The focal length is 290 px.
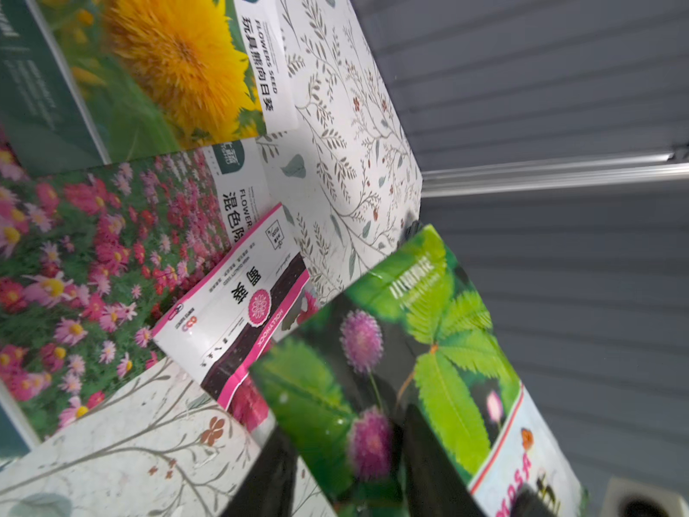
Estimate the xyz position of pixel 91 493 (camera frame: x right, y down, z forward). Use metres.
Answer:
(-0.108, 0.094, 0.124)

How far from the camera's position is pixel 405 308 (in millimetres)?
101

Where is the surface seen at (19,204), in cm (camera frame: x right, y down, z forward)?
(-11.5, -1.8, 10.2)

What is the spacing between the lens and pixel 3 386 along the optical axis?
0.100m

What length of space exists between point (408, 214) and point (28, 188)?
0.489 m

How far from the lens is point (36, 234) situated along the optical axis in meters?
0.106

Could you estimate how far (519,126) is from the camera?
48.6cm

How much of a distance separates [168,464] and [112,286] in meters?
0.094

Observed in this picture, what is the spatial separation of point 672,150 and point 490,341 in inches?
24.50

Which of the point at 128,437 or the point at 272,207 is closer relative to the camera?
the point at 128,437

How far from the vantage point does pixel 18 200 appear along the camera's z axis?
10.2 centimetres

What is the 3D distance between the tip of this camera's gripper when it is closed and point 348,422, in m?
0.017

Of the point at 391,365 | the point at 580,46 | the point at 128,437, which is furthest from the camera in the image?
the point at 580,46

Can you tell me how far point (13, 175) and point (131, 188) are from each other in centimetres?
3.6

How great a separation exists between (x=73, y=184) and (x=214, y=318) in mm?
86

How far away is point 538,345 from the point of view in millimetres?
503

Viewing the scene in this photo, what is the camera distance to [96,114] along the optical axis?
0.120m

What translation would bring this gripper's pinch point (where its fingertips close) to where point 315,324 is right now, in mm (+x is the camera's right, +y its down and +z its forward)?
(-9, -32, -7)

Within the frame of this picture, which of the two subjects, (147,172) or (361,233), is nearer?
(147,172)

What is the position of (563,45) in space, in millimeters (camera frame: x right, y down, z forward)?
(269, -245, 354)

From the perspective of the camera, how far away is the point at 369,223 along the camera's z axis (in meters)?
0.375

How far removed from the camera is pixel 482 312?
120 millimetres

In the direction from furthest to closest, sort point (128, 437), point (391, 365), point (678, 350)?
point (678, 350)
point (128, 437)
point (391, 365)

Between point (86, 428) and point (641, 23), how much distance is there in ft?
1.874

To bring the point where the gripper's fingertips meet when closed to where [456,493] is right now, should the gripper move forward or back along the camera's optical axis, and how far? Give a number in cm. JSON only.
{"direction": "back", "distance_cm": 3.3}

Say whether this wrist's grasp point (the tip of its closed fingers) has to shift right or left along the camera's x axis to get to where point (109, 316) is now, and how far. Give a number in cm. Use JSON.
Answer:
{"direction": "left", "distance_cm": 10.3}

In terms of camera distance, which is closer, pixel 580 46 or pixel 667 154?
pixel 580 46
